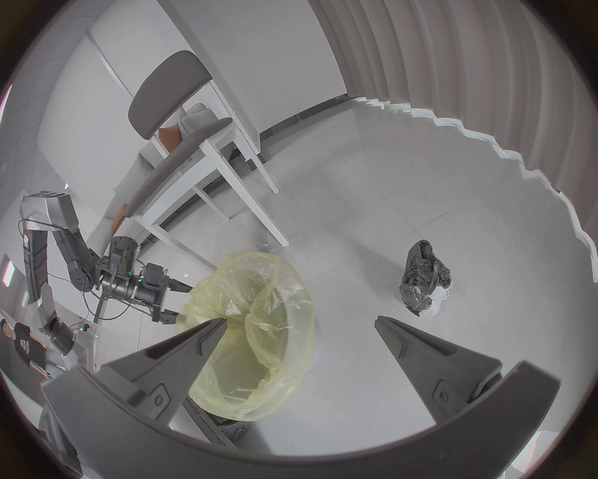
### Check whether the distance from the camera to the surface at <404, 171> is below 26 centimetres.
no

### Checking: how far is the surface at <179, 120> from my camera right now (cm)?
76.3 centimetres

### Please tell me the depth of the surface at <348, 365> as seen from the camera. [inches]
12.1 inches

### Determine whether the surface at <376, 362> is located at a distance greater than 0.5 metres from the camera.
no

